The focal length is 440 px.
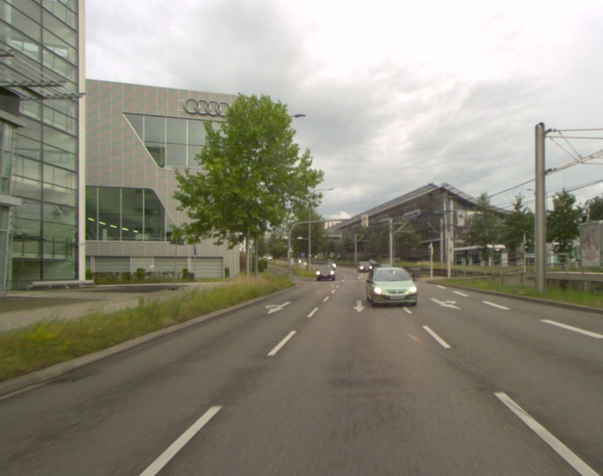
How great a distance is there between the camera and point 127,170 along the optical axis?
5705cm

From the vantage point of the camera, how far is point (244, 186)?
23.7m

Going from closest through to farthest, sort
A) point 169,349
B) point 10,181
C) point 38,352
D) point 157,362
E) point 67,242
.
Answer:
point 38,352
point 157,362
point 169,349
point 10,181
point 67,242

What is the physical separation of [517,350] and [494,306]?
27.2ft

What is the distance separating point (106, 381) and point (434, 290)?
20.1 m

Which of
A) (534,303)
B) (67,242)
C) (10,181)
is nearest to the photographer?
(534,303)

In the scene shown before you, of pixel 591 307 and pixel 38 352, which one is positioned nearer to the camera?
pixel 38 352

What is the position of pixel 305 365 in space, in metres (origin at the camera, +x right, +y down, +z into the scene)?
(0.12, 2.25, 7.70)

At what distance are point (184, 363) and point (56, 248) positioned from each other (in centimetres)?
2601

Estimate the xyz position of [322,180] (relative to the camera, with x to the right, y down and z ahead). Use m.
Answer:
(1.40, -3.23, 25.91)

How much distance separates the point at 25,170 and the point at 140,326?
23802 millimetres

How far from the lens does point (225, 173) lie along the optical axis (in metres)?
23.3

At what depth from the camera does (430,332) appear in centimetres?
1057

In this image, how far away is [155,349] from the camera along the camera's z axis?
10.0 m

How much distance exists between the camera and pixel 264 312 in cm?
1670

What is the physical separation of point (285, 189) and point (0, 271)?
13.4 m

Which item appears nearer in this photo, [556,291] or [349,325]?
[349,325]

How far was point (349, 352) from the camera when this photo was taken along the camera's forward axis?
857cm

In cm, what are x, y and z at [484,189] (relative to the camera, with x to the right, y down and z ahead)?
(3281, -855, 7630)

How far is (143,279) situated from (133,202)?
48.4 metres

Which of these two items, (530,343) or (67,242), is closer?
(530,343)

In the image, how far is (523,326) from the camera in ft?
35.6

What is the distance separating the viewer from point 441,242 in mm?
64296
